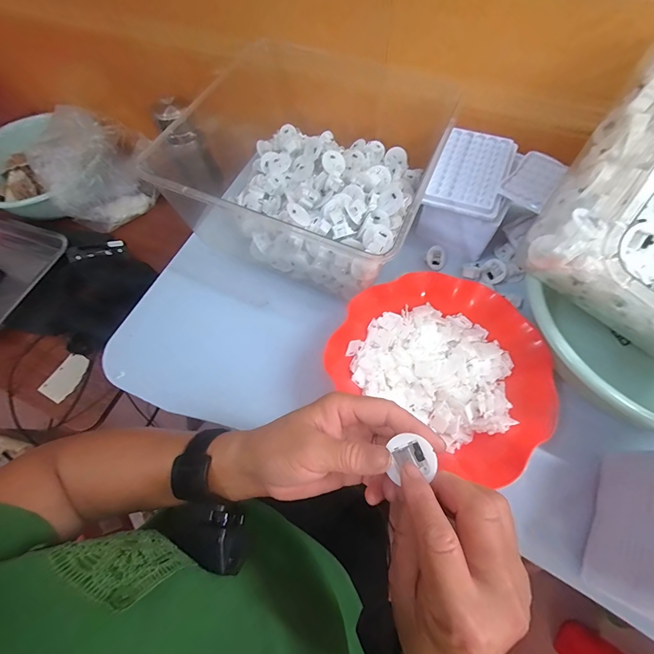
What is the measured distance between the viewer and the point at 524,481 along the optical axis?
366mm

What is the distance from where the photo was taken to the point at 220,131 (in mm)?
596

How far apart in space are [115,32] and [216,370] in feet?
2.418

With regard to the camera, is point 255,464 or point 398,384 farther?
point 398,384

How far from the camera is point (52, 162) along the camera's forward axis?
0.640 meters

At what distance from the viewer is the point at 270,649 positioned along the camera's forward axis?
231mm

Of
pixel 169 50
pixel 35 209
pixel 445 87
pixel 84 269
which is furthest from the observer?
pixel 169 50

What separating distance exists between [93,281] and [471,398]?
24.11 inches

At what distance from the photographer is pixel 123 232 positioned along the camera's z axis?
0.722 meters

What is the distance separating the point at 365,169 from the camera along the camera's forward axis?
42.5 cm

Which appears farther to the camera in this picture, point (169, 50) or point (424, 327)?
point (169, 50)

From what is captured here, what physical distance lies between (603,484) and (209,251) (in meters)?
0.538

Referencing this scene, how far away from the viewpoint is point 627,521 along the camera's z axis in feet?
0.942

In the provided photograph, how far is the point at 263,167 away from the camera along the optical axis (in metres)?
0.472

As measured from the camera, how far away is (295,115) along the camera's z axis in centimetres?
63.6

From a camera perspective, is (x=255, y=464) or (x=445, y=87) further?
(x=445, y=87)

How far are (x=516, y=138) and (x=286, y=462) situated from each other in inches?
19.72

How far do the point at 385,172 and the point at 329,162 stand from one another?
0.078 meters

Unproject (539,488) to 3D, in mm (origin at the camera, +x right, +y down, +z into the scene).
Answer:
(232, 175, 358)

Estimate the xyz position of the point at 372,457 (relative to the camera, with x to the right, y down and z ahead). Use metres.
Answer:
(0.029, 0.083, 0.210)

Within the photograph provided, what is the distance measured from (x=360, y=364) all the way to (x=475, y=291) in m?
0.157

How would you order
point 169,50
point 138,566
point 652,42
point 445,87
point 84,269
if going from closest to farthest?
1. point 138,566
2. point 652,42
3. point 445,87
4. point 84,269
5. point 169,50

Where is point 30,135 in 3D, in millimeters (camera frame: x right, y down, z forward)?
(-606, -393, 673)
